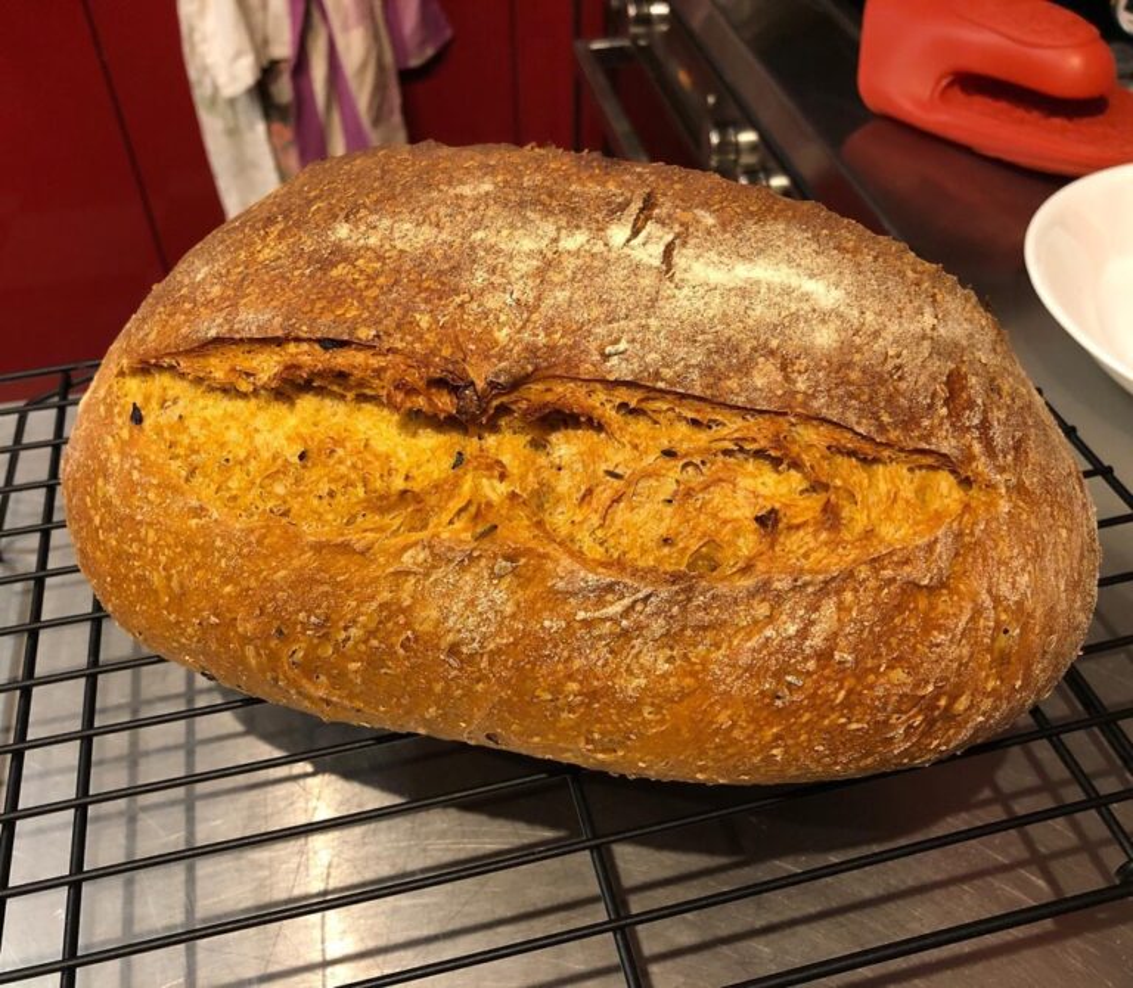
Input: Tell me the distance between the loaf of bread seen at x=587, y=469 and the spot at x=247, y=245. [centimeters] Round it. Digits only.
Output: 12
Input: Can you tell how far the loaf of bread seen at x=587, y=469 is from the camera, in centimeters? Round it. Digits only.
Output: 39
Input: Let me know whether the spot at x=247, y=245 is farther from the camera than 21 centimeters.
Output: yep
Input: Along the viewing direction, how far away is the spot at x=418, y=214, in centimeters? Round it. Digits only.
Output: 41
